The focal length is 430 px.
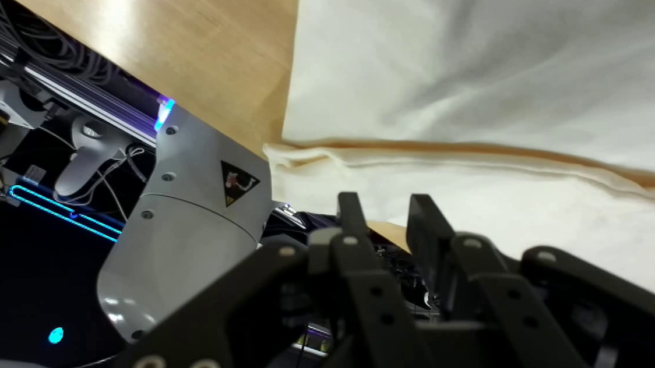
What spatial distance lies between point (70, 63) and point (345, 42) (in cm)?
35.9

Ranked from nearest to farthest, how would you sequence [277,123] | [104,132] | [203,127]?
[277,123]
[203,127]
[104,132]

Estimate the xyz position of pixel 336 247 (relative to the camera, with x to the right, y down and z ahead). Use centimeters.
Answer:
(0.2, 1.8, 12.3)

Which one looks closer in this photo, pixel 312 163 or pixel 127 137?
pixel 312 163

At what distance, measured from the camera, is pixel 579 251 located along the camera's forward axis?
25.0cm

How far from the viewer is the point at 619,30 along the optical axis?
12.2 centimetres

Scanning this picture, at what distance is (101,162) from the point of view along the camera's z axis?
0.656 m

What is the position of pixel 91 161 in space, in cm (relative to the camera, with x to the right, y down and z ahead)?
(-36.4, -3.6, 64.4)

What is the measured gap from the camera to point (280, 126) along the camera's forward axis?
0.261 metres

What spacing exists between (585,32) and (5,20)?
19.33 inches

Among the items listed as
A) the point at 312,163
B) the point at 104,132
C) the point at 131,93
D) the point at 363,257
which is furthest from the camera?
the point at 104,132

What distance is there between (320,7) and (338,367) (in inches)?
4.16

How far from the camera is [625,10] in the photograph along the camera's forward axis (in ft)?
0.382

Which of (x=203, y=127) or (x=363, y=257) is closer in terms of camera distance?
(x=363, y=257)

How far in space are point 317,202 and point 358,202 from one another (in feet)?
0.365

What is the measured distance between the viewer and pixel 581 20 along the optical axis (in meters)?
0.120

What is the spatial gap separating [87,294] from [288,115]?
861 millimetres

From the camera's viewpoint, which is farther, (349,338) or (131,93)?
(131,93)

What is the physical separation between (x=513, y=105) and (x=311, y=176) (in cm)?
10.2

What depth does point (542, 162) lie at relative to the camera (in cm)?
17.9

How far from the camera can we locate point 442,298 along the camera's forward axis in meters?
0.142

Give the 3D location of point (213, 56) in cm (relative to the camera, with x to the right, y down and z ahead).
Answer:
(-5.9, -6.7, 22.0)

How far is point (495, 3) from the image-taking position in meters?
0.117
